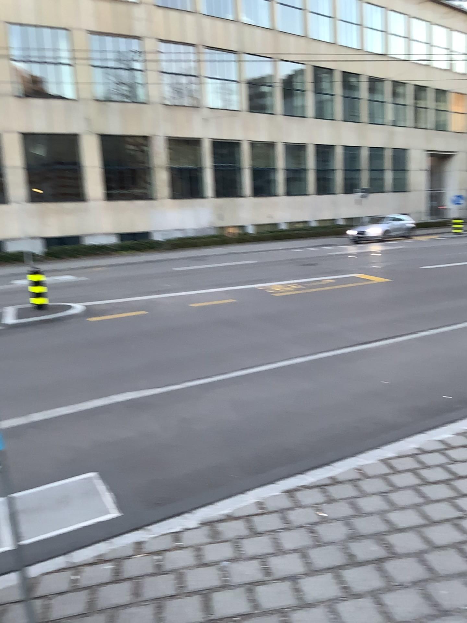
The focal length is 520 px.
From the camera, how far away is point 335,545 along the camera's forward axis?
8.28ft

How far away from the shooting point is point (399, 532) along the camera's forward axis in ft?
8.42

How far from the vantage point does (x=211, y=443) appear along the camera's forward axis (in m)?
3.89

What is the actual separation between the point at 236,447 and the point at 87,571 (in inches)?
58.7

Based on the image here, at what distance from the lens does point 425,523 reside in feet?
8.59

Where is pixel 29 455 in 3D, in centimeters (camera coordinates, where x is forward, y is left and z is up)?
(390, 154, -114)

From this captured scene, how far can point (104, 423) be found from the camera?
176 inches

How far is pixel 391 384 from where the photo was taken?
483cm

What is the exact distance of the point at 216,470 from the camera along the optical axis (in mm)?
3445

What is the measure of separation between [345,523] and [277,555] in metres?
0.44

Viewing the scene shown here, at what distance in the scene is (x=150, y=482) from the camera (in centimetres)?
335

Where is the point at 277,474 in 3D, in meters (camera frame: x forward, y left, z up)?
(3.30, -0.29, -1.09)

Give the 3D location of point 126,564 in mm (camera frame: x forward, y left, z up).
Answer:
(2521, 517, -1269)

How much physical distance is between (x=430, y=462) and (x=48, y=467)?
2601 mm

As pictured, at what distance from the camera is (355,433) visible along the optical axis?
3.85 meters
